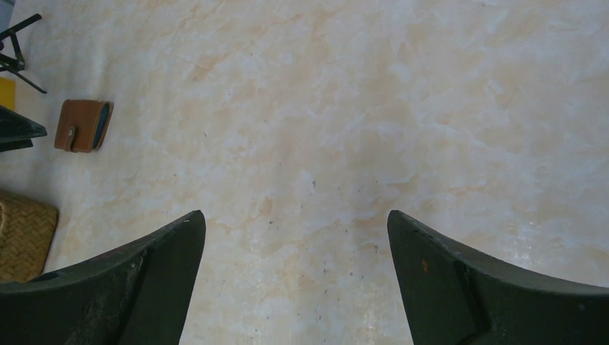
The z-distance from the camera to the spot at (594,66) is 23 cm.
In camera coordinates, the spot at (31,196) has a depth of 50 cm.
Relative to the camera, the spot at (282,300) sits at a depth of 30 cm.
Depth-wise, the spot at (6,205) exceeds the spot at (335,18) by 8 cm.
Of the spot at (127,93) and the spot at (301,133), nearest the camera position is the spot at (301,133).
